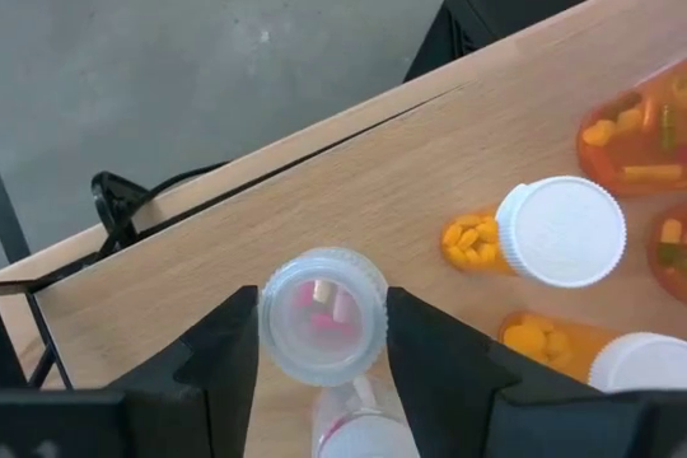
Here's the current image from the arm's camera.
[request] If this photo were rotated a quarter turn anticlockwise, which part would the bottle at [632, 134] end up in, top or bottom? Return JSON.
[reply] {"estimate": "top"}
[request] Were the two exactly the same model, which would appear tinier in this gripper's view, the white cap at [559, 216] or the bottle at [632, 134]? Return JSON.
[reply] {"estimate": "the bottle"}
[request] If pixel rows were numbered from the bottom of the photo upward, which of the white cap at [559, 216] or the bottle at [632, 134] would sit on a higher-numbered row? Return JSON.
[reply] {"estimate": "the bottle"}
